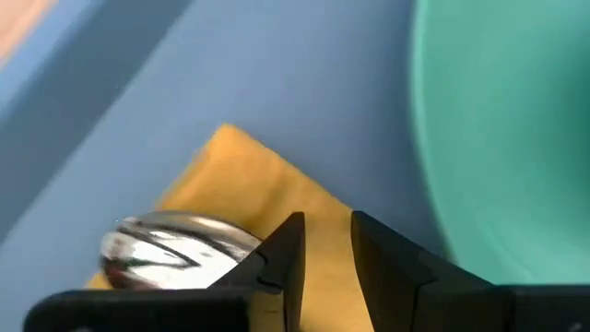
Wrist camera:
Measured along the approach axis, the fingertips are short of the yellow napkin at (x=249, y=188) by 5 mm.
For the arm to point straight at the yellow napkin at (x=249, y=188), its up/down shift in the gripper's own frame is 11 mm up.
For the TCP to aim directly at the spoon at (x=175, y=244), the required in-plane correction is 51 mm to the left and 2 mm down.
